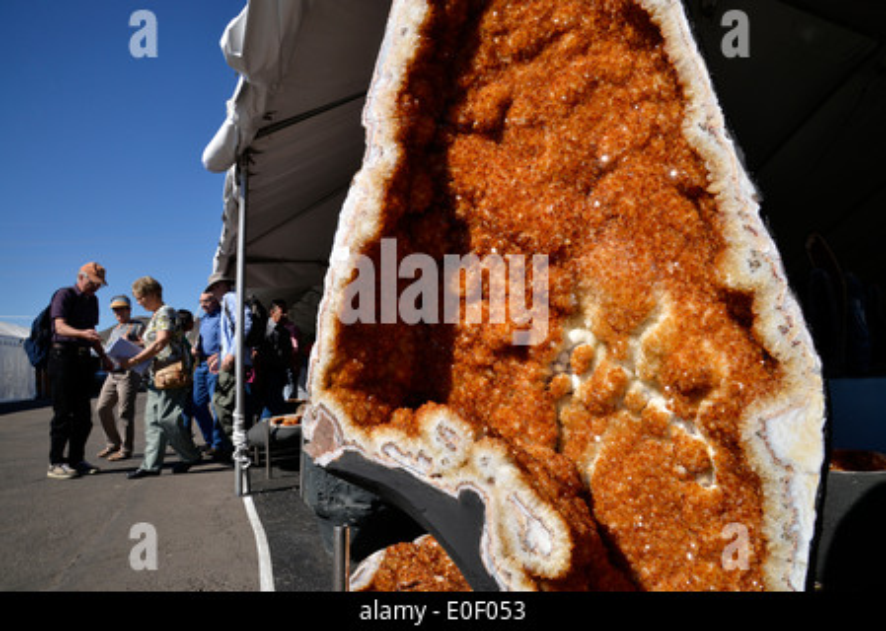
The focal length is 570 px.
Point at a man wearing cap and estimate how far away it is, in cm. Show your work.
Position in the image: (73, 371)
Endpoints: (66, 478), (83, 265)
Apparent size = sqrt((83 - 66)^2 + (478 - 265)^2) = 214 px
True size ≈ 177.0 cm
Distance = focal length * true size / apparent size = 570 * 177.0 / 214 = 471.4 cm
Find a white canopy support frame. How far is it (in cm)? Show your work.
Position in the image: (241, 350)
Endpoints: (241, 495), (245, 152)
Apparent size = sqrt((245 - 241)^2 + (495 - 152)^2) = 343 px
True size ≈ 264.8 cm
Distance = focal length * true size / apparent size = 570 * 264.8 / 343 = 440.0 cm
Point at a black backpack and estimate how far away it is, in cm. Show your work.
Position in the image: (40, 340)
Endpoints: (36, 367), (46, 306)
Apparent size = sqrt((46 - 36)^2 + (367 - 306)^2) = 62 px
True size ≈ 51.5 cm
Distance = focal length * true size / apparent size = 570 * 51.5 / 62 = 473.5 cm
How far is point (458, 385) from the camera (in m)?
1.85
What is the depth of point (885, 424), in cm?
347.8
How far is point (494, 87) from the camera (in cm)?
187.3
